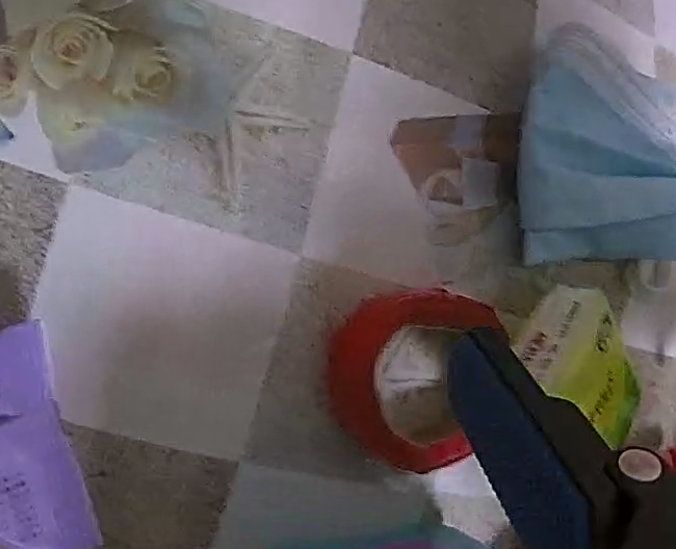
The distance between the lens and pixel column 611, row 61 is 7.6 in.
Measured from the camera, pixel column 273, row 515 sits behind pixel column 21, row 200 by 1.2 in.
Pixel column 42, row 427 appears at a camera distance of 5.5 in.
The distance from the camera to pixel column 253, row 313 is 6.9 in.
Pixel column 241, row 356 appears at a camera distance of 6.9 in.
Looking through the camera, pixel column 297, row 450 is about 7.2 in away.
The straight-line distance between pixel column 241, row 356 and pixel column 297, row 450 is 1.3 in.
